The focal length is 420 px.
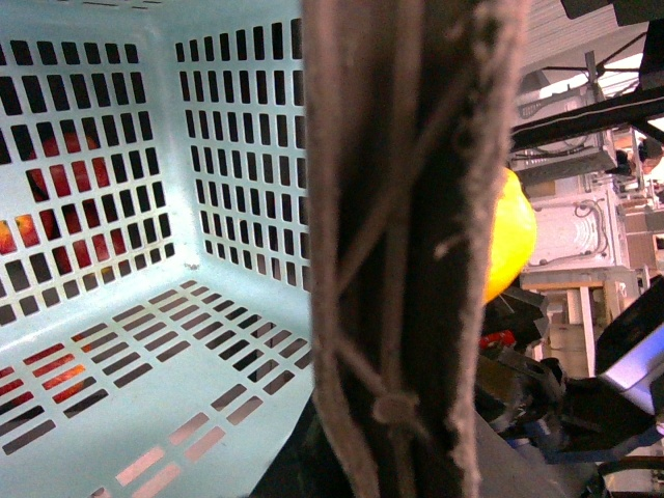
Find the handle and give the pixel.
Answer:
[405,258]

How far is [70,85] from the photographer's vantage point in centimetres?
25.0

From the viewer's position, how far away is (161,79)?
0.925 ft

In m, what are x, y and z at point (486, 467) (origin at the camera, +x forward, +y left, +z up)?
(0.057, -0.021, -0.029)

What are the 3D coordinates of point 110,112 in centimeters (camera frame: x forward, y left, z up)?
(26.5, 14.2, 9.1)

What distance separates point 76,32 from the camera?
0.826 ft

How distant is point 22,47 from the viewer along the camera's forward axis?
231mm

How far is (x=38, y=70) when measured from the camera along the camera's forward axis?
0.238 metres

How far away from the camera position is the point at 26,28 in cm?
23.4

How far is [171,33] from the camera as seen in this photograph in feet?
0.889

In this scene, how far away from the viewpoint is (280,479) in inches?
2.17
